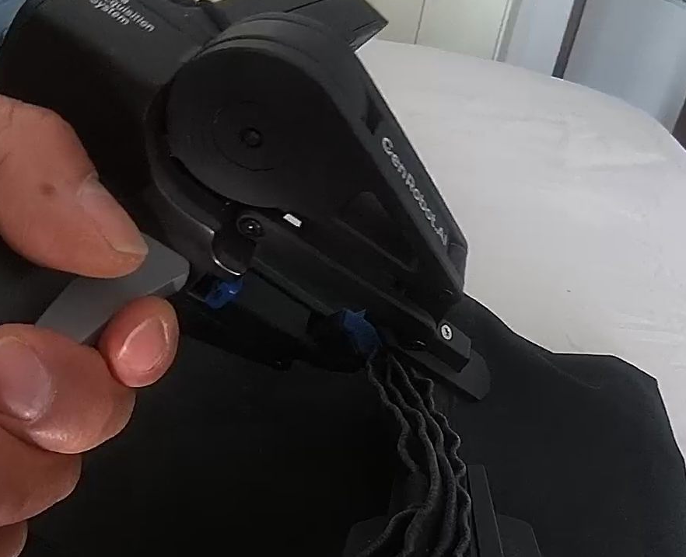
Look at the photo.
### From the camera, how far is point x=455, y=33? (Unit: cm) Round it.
The depth is 230 cm.

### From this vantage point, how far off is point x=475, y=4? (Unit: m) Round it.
That's 2.19 m.

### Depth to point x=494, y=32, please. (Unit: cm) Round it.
Looks like 224 cm.

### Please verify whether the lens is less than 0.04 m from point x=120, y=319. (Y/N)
N

